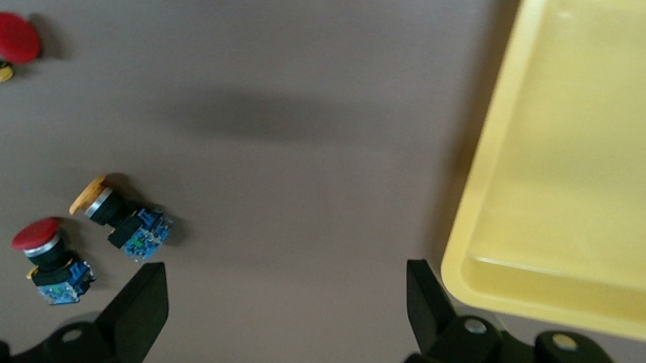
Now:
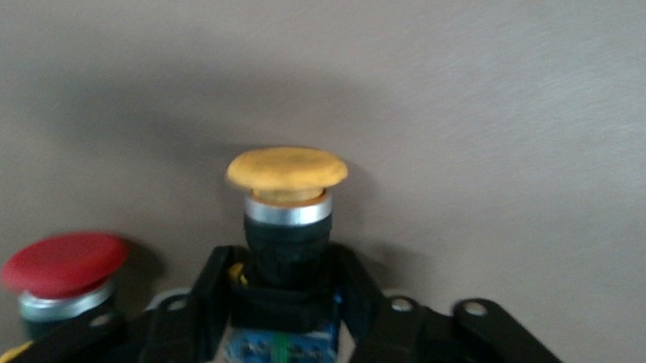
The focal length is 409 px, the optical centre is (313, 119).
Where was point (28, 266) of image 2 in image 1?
[20, 241]
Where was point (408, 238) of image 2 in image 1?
[159, 193]
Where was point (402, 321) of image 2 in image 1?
on the gripper
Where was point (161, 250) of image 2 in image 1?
[74, 220]
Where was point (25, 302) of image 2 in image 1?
[24, 253]
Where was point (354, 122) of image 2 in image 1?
[118, 155]
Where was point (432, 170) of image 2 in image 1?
[156, 166]
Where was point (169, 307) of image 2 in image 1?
on the gripper
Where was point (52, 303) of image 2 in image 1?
[33, 251]
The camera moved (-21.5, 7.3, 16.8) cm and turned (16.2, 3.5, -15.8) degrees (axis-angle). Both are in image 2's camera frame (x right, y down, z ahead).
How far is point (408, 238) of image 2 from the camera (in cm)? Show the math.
Match in image 1: (159, 193)
Lens distortion: small
With the camera's turn undone = (159, 193) rotated by (-16.2, -3.5, 15.8) degrees = (83, 269)
Shift in x = 83 − 408 = -325 px
Pixels from centre = 83 − 313 = -230 px
Depth = (focal length × move right − pixels from centre × move ahead) / shift = (409 × (-21.5) − (-230) × 16.8) / (-325) = (-8793.5 − (-3864)) / (-325) = -4929.5 / (-325) = 15.2 cm
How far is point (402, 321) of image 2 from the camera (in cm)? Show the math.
Match in image 1: it moves with the camera, so can't triangulate
Estimated depth ≈ 10.7 cm
